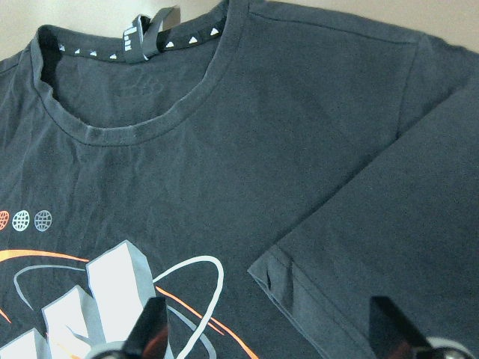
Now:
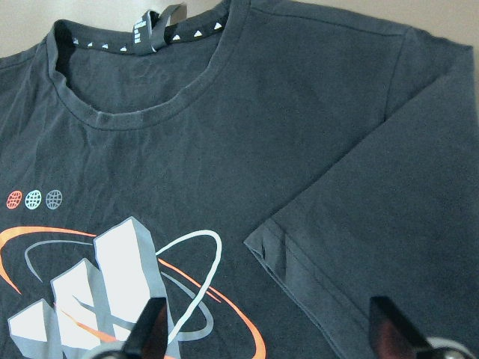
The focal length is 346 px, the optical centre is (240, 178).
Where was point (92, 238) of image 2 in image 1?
[84, 264]
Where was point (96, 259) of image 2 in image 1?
[90, 286]
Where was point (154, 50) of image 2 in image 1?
[146, 58]
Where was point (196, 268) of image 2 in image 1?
[196, 297]
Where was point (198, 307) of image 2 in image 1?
[200, 339]
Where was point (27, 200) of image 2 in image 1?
[14, 221]
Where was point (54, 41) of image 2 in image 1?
[38, 48]
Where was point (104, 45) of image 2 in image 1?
[92, 53]
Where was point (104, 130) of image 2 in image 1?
[94, 146]
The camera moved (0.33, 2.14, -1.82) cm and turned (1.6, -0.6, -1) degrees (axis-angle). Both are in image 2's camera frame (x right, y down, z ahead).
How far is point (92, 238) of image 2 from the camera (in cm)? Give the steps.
Match in image 1: (84, 264)
Lens distortion: small
Corrected for the turn = (84, 264) rotated by (-1.6, 0.6, 1) degrees = (86, 271)
Shift in y = 271 - 238 = 33 px
Pixels from centre = 271 - 178 = 93 px
Depth = (focal length * move down - pixels from centre * move ahead) / shift = (346 * 2.14 - 93 * (-1.82)) / 33 = (740.44 - (-169.26)) / 33 = 909.7 / 33 = 27.6 cm
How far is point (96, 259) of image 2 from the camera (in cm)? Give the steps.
Match in image 1: (90, 286)
Lens distortion: small
Corrected for the turn = (90, 286) rotated by (-1.6, 0.6, 1) degrees = (91, 294)
Shift in y = 294 - 259 = 35 px
Pixels from centre = 294 - 178 = 116 px
Depth = (focal length * move down - pixels from centre * move ahead) / shift = (346 * 2.14 - 116 * (-1.82)) / 35 = (740.44 - (-211.12)) / 35 = 951.56 / 35 = 27.2 cm
